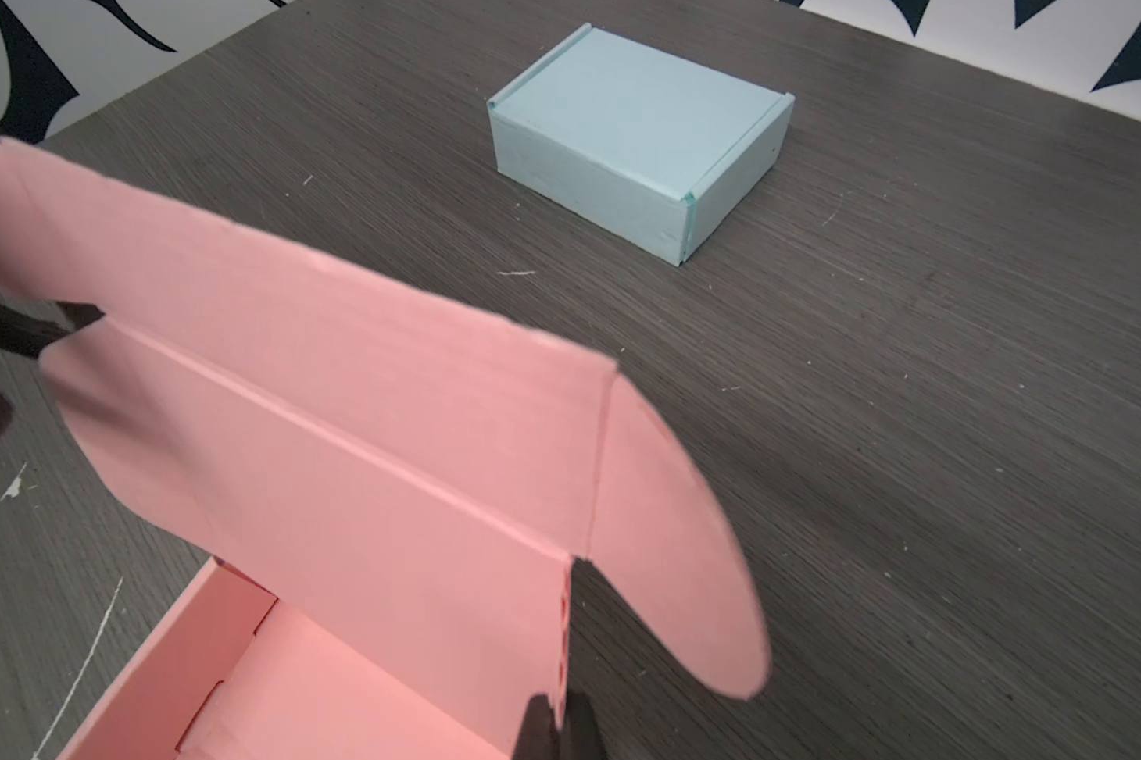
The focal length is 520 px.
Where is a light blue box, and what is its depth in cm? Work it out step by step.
Pixel: (642, 137)
Edges: (586, 217), (672, 56)
Size in the image = √((672 - 586)² + (217 - 56)²) = 183 px
True size ≈ 11.0 cm
Distance = focal length · true size / size in the image = 520 · 11.0 / 183 = 31.3 cm
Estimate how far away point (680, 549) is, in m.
0.072
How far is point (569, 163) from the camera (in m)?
0.310
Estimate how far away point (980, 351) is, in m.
0.258
